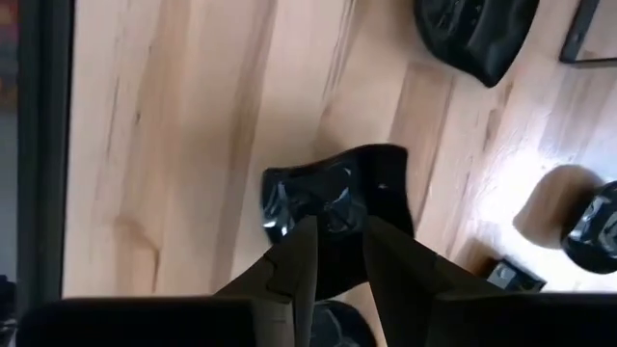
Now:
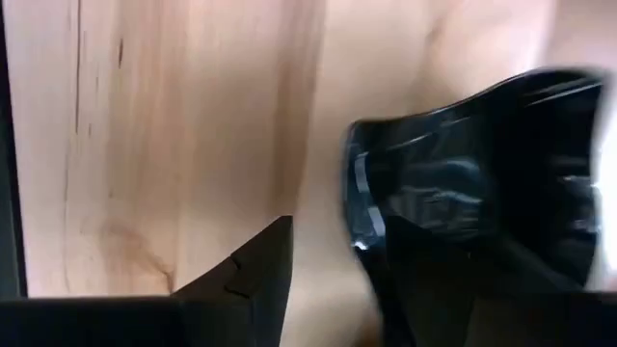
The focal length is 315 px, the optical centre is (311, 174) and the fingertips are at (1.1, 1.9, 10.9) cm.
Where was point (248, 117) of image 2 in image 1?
[212, 153]
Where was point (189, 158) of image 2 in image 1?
[175, 177]
